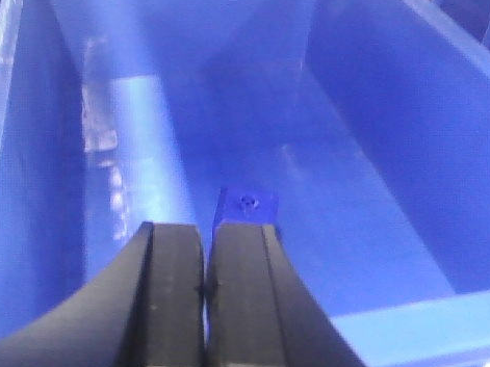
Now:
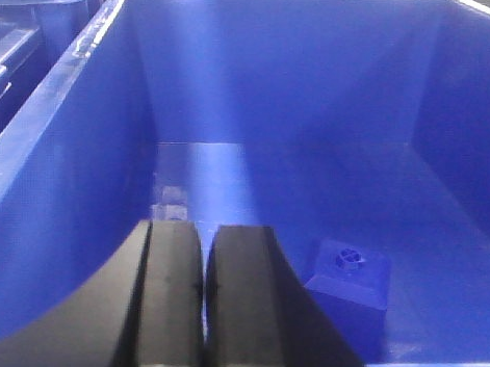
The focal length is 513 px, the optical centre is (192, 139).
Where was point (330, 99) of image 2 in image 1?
[233, 29]
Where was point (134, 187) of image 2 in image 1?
[68, 137]
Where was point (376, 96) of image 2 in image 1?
[272, 22]
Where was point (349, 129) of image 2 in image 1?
[251, 53]
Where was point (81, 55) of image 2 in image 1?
[6, 57]
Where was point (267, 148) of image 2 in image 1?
[182, 78]
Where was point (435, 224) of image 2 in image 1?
[321, 138]
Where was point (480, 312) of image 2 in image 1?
[349, 211]
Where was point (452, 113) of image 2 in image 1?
[334, 39]
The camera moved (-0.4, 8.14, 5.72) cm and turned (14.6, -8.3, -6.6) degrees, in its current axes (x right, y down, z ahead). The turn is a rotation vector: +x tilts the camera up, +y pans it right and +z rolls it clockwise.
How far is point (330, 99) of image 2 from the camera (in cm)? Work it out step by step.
Match in image 1: (233, 29)
Lens distortion: small
Without the rotation = (233, 29) rotated by (-14.6, 8.3, 6.6) degrees = (313, 170)
Disparity in y = 170 − 99 = 71 px
Pixels from centre = 170 − 139 = 31 px
Depth = (focal length × move down − pixels from centre × move ahead) ÷ disparity = (513 × 8.14 − 31 × 5.72) ÷ 71 = (4175.82 − 177.32) ÷ 71 = 3998.5 ÷ 71 = 56.3 cm
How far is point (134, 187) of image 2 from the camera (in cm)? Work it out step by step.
Match in image 1: (68, 137)
Lens distortion: small
Without the rotation = (68, 137) rotated by (-14.6, 8.3, 6.6) degrees = (136, 259)
Disparity in y = 259 − 187 = 72 px
Pixels from centre = 259 − 139 = 120 px
Depth = (focal length × move down − pixels from centre × move ahead) ÷ disparity = (513 × 8.14 − 120 × 5.72) ÷ 72 = (4175.82 − 686.4) ÷ 72 = 3489.42 ÷ 72 = 48.5 cm
